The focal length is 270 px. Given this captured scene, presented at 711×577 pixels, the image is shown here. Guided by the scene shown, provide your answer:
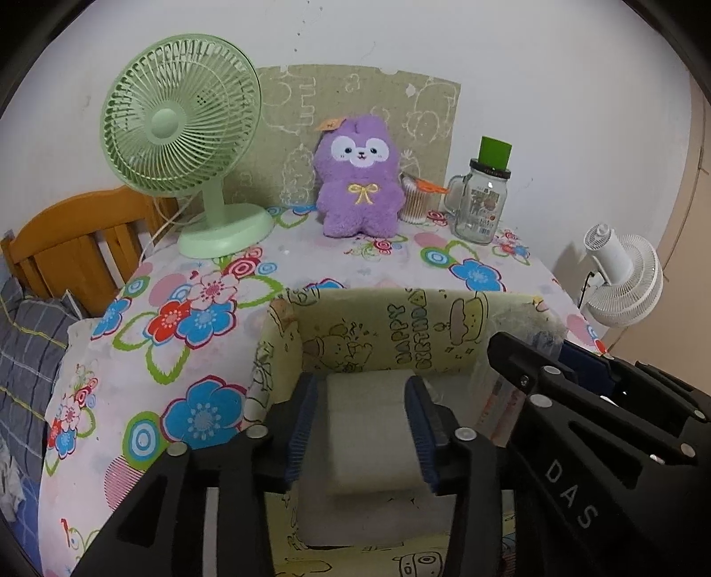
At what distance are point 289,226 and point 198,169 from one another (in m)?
0.203

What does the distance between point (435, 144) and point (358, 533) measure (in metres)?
0.585

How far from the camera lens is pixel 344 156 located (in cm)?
37.3

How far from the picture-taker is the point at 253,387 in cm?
11.4

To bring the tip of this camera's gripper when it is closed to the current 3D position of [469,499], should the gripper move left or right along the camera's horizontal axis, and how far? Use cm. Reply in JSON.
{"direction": "right", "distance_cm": 2.7}

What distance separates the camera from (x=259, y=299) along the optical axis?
0.304 meters

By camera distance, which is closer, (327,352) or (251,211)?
(327,352)

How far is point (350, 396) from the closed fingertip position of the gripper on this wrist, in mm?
63

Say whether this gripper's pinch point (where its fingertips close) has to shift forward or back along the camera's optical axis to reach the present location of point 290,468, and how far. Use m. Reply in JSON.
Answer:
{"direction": "back", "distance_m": 0.061}

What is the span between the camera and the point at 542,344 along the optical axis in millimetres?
128

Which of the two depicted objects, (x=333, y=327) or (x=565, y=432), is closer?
(x=565, y=432)

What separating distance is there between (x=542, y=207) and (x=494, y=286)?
1.331 feet

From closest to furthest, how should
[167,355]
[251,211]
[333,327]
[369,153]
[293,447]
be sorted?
1. [293,447]
2. [333,327]
3. [167,355]
4. [369,153]
5. [251,211]

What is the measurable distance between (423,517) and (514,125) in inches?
26.00

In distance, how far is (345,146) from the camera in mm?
373

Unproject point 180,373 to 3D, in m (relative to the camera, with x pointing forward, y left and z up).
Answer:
(0.220, 0.172, -0.061)

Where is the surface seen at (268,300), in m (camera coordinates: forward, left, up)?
(0.305, 0.104, 0.012)

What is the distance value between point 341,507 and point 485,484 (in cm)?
13.7

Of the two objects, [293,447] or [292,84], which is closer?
[293,447]

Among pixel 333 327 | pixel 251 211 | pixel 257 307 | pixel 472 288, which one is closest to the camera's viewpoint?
pixel 333 327

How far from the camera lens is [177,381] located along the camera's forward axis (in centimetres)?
21.3

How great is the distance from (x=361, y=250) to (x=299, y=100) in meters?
0.305

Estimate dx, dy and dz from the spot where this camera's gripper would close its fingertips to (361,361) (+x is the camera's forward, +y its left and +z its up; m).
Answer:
(0.070, -0.003, -0.003)

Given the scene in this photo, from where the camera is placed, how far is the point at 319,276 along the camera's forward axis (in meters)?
0.343

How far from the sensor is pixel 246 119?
0.786ft

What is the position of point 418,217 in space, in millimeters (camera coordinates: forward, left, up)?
(471, -110, 170)

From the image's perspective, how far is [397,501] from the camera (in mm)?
154
